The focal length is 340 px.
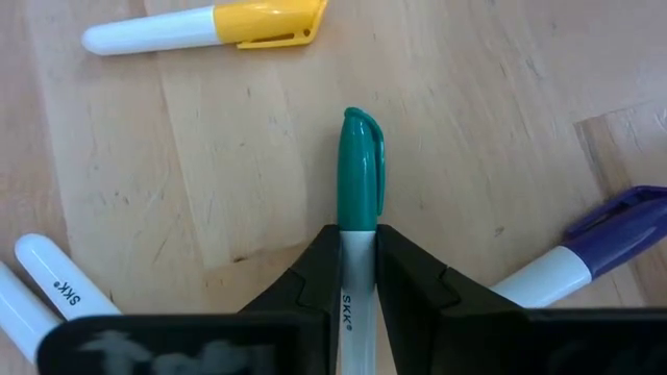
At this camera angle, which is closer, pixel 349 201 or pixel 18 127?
pixel 349 201

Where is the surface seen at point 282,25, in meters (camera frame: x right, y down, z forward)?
(-0.015, -0.050, 0.105)

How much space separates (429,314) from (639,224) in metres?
0.07

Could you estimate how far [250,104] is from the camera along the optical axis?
0.355 feet

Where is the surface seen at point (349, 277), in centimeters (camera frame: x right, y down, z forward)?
(0.5, 2.5, 9.2)

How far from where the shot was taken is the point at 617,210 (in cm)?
9.6

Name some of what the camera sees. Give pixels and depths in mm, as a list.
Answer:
- teal marker [361, 178]: 93 mm

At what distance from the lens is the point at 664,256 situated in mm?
96

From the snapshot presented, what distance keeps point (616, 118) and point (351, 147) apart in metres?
0.08

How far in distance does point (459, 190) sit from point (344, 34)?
0.06m

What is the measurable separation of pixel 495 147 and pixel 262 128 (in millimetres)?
71

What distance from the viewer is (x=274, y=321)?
0.116ft

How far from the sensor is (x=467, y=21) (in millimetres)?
106

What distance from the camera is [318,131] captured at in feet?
0.35

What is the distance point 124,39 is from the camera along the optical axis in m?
0.11

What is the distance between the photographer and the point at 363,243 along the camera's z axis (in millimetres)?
92
